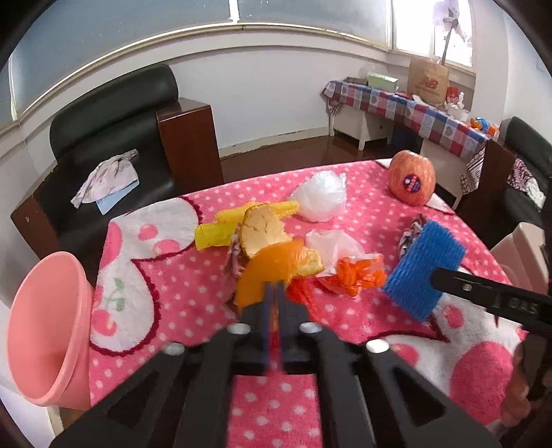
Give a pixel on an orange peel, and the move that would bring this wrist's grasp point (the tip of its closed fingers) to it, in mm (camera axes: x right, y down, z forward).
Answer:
[276, 256], offset (2, -19, 17)

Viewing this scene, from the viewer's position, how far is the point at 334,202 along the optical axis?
0.223m

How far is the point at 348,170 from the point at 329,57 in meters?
1.658

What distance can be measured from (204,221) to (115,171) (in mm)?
730

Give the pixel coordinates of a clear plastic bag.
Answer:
(331, 242)

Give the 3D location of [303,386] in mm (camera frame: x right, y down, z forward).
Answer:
(22, 115, 129)

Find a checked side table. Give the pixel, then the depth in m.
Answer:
[407, 107], 0.951 m

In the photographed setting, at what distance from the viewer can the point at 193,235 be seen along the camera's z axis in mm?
243

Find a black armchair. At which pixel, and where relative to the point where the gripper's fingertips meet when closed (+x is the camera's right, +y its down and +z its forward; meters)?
(114,138), offset (-0.817, -0.520, 0.643)

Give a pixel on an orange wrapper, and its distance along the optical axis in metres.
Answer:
(358, 273), 0.154 metres

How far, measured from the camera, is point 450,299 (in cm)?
16.2

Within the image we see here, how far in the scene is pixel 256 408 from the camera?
117 mm

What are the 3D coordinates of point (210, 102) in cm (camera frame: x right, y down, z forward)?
(-42.4, -86.8, 116.2)

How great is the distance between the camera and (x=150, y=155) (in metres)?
0.822

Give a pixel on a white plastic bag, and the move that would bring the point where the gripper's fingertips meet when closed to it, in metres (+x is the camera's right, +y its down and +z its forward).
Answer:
[321, 195], offset (0.050, -0.075, 0.089)

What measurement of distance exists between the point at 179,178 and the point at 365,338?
0.720 m

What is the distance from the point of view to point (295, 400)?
0.121 m

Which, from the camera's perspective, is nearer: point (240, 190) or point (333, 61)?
point (240, 190)

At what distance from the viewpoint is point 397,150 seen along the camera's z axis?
159.0 cm

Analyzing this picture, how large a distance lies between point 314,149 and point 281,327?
165.9cm

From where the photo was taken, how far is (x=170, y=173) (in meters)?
0.666

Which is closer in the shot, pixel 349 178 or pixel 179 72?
pixel 349 178

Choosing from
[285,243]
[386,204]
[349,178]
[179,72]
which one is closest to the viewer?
[285,243]
